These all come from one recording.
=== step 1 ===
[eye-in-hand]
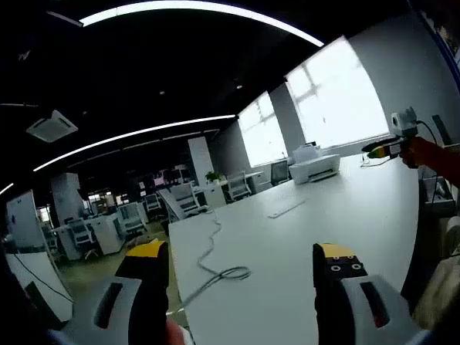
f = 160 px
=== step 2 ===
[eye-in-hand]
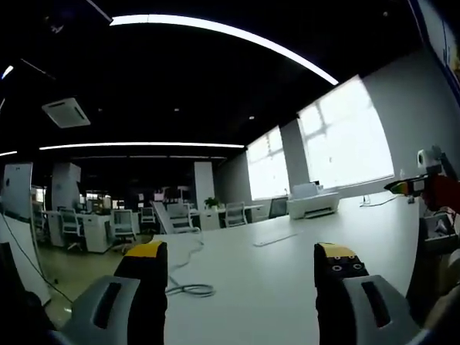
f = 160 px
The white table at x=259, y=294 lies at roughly 0.25 metres from the camera.
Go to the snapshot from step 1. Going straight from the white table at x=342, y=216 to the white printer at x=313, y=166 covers 0.80 metres.
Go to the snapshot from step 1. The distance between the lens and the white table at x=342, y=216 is 0.43 metres.
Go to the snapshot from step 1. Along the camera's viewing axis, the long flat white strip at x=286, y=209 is 0.72 metres out.
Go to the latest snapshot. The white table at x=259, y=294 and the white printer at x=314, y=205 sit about 1.04 metres from each other.
